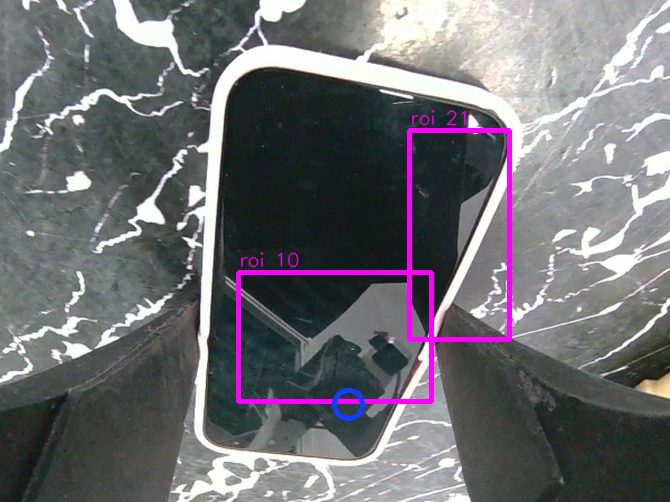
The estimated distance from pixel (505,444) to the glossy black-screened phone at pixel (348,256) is 6.2 cm.
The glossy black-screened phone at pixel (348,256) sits 12.9 cm from the camera.
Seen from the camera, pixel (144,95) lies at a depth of 11.0 cm.
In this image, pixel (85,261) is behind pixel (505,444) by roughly 4.3 cm.
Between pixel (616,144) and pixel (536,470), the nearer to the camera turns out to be pixel (536,470).
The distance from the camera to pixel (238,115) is 10.7 cm.
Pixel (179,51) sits 10.5 cm from the camera.
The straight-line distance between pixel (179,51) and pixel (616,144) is 11.7 cm.
